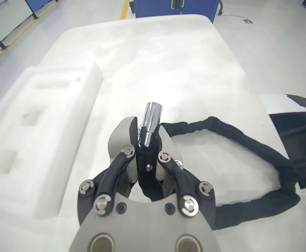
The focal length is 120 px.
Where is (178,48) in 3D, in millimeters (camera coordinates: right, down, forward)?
(92, -230, 321)

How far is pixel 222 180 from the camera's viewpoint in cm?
15.9

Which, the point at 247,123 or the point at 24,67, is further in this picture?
the point at 24,67

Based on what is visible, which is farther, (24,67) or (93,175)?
(24,67)

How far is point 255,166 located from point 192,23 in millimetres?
488

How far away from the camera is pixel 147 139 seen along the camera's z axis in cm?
11.2

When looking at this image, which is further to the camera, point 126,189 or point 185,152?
point 185,152

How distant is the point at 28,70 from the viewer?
27.5 centimetres

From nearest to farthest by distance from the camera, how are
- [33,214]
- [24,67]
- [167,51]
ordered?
[33,214] → [167,51] → [24,67]

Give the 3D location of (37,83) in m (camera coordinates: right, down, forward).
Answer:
(-0.259, -0.106, 0.255)

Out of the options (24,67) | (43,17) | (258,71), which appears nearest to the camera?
(258,71)

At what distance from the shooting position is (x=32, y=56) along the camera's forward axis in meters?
1.607

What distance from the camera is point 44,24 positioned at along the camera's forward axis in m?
2.226

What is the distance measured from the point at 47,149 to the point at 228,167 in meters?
0.274

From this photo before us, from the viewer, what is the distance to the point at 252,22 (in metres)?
1.582

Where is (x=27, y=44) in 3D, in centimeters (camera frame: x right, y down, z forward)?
(-220.8, -155.9, 186.8)

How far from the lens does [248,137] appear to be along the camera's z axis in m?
0.177

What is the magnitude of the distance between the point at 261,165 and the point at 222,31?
2136 mm

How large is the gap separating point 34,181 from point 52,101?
0.152 m

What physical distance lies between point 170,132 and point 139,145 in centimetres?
9.6

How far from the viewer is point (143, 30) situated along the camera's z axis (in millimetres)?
389

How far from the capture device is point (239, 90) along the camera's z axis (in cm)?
23.2

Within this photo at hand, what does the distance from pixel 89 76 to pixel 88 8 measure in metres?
3.514
